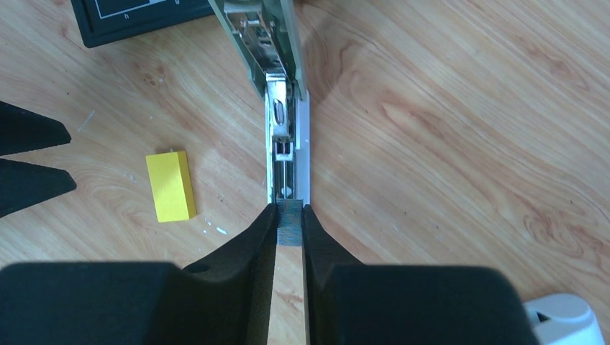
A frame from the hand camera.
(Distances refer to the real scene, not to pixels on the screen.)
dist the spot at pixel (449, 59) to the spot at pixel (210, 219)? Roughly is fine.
20 cm

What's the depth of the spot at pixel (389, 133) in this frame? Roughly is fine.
21 cm

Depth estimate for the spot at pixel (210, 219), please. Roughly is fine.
23 cm

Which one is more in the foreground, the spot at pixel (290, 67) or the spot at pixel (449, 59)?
The spot at pixel (290, 67)

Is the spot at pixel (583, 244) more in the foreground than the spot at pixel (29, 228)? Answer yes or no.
Yes

